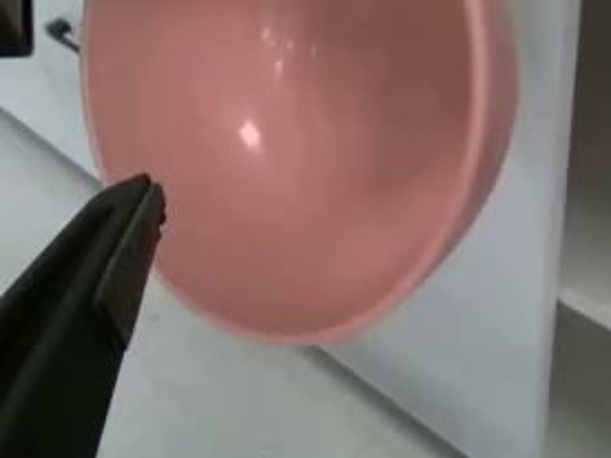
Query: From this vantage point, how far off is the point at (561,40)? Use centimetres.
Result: 29.3 cm, roughly.
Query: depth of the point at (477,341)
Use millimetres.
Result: 518 mm or so.
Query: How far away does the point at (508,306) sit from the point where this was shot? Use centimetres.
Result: About 45.4 cm.
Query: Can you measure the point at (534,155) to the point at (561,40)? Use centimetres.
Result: Looks like 6.9 cm.
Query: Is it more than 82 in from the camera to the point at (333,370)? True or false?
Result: false
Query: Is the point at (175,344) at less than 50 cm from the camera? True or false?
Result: false
